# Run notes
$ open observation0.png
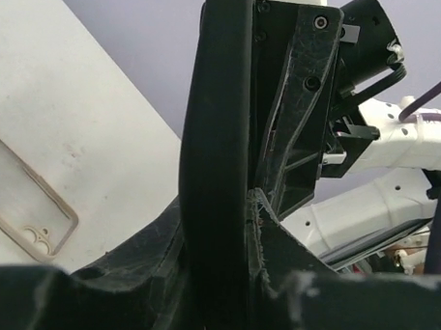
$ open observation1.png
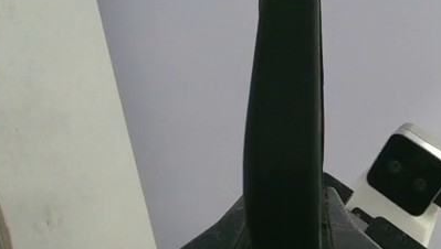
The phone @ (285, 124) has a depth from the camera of 7.8 centimetres.
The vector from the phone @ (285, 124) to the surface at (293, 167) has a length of 0.7 centimetres.
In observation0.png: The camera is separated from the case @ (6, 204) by 42.1 centimetres.
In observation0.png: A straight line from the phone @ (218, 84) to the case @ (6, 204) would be 40.0 centimetres long.
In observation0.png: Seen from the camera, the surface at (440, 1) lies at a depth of 70.1 centimetres.
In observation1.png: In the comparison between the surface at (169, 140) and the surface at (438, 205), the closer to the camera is the surface at (438, 205).
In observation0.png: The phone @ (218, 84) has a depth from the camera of 8.4 centimetres.
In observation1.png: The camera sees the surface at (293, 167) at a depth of 7.6 centimetres.
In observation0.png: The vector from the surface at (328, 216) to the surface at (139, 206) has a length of 25.7 centimetres.
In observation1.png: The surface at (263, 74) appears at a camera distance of 8.3 centimetres.
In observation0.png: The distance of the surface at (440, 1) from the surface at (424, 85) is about 15.3 centimetres.
